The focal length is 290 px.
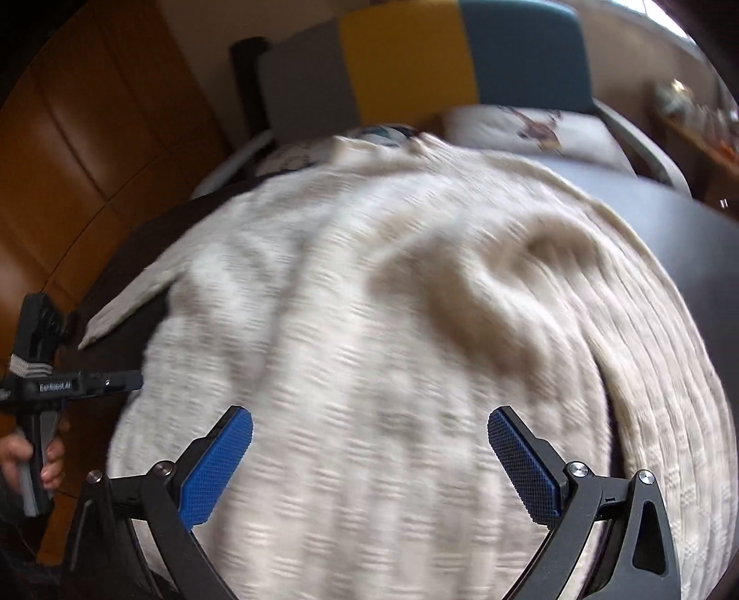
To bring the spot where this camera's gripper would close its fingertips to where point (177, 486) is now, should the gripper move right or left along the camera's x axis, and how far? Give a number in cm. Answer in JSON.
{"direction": "left", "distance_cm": 5.2}

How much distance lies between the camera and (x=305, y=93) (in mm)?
740

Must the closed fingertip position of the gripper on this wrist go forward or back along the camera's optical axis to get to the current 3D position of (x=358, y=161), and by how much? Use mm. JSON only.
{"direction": "forward", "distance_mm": 139}

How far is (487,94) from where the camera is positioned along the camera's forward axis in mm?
571

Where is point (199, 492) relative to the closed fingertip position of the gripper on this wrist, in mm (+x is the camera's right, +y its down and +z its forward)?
(-49, 12, -71)

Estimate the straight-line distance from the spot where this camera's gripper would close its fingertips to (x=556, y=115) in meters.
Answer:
0.747

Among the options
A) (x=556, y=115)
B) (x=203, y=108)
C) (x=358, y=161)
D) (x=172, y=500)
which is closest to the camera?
(x=172, y=500)

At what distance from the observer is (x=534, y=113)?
0.451 meters

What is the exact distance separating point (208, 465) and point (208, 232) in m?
0.282

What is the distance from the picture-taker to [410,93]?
655 millimetres

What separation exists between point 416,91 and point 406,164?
68.7 cm

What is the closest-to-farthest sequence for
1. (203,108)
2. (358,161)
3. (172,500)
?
(172,500) → (358,161) → (203,108)

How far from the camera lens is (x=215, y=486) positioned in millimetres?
70

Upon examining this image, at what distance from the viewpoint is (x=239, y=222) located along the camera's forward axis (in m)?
0.264

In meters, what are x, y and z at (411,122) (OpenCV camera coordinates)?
(0.134, -0.631, 0.737)

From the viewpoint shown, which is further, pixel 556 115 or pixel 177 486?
pixel 556 115

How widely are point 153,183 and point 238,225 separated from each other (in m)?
1.068

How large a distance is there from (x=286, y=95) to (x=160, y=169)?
61.5 centimetres

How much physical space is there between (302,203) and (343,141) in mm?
141

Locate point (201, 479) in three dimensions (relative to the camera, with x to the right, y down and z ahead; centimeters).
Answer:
(-4.8, 4.6, 6.2)

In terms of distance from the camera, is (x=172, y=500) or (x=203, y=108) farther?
(x=203, y=108)

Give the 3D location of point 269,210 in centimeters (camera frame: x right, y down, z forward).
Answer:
(-10.1, -11.1, 26.0)

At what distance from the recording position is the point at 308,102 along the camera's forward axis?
2.521 feet

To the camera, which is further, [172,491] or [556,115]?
[556,115]

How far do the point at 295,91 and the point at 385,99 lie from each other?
13.28 inches

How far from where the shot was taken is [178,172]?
0.921m

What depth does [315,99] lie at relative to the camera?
0.754m
